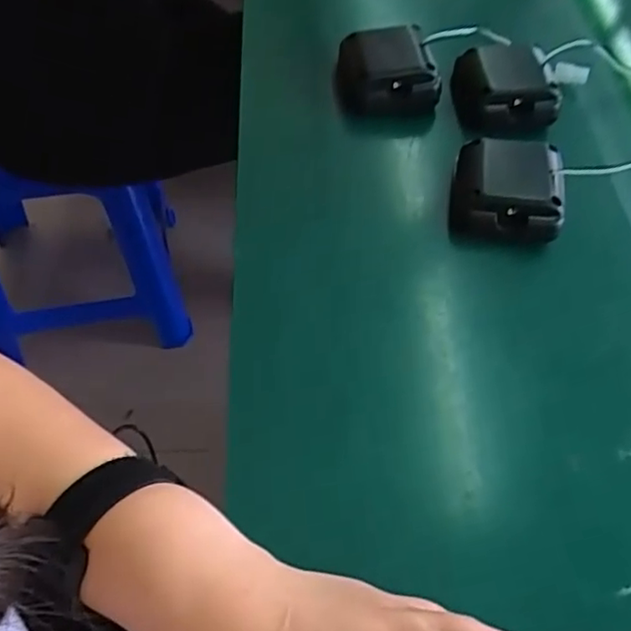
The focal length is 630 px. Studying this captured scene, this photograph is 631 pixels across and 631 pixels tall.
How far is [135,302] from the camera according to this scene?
1.054 m

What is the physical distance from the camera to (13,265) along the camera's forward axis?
1316mm

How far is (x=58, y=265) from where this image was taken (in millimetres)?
1317

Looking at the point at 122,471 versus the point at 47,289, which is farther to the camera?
the point at 47,289

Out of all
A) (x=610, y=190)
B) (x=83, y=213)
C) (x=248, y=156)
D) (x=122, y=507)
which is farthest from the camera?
(x=83, y=213)

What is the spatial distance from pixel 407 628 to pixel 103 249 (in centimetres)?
118.6

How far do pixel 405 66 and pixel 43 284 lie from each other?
111.0cm

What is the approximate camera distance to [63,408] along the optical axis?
1.011 ft

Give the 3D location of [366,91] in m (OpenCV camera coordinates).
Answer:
(0.036, -0.160, 0.450)

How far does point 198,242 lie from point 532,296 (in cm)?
92.9

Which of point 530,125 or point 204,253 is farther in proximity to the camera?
point 204,253

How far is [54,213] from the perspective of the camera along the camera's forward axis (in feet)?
4.137

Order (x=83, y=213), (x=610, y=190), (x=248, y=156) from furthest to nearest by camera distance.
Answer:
1. (x=83, y=213)
2. (x=248, y=156)
3. (x=610, y=190)

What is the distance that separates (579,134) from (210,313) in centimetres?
73.6

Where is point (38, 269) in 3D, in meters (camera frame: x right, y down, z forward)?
(-0.585, -0.096, 1.323)

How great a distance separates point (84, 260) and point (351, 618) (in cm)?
120.5

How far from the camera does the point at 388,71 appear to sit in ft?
1.468

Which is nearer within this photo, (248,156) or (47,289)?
(248,156)

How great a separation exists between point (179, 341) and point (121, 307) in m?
0.138

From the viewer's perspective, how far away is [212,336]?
115.9 cm

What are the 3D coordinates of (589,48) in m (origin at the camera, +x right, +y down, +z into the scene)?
(0.206, -0.201, 0.473)

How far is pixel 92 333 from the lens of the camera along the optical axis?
3.550 feet

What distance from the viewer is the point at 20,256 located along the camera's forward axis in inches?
51.35
